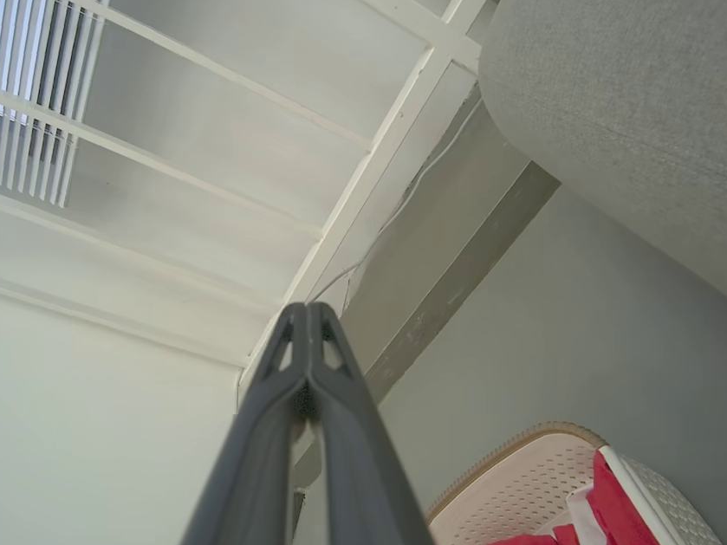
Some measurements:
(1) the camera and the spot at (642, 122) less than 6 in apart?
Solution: No.
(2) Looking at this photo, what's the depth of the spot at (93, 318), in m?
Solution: ~0.829 m.
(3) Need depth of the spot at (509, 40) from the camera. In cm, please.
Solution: ~35.6 cm.
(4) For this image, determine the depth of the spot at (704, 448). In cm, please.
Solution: ~42.7 cm.
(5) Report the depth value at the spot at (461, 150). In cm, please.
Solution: ~85.4 cm.
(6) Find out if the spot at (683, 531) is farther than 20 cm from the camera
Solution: Yes.
